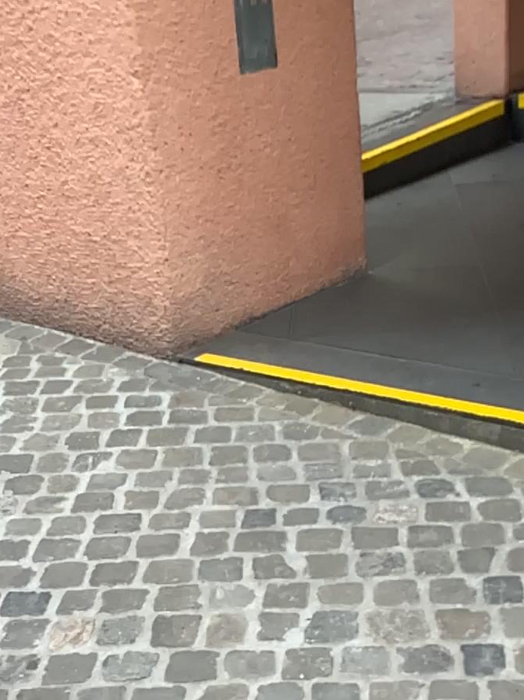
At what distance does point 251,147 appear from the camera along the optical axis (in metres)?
3.70

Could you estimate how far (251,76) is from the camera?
3.67 metres

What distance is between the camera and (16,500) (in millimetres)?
2910

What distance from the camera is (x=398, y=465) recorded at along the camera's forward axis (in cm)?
289

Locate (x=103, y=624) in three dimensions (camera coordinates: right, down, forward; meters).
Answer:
(-0.31, 0.54, 2.43)

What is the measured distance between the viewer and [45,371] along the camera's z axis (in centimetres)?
358

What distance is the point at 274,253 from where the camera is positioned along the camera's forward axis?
3842mm

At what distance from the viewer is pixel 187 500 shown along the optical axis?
284 centimetres

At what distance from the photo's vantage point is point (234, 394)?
3.33 meters

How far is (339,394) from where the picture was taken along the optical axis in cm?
322
